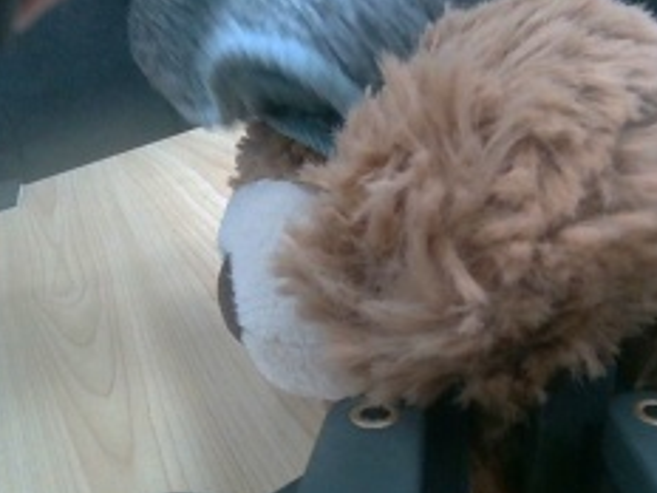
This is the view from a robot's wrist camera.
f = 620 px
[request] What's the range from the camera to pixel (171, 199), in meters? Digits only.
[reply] 0.399
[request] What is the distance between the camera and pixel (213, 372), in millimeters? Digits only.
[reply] 250
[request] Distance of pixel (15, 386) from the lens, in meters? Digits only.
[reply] 0.271
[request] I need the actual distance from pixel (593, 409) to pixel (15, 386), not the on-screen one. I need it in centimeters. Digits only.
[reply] 25.9
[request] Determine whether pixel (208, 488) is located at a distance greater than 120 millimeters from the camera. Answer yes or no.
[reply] Yes
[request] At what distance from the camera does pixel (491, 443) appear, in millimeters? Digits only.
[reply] 79
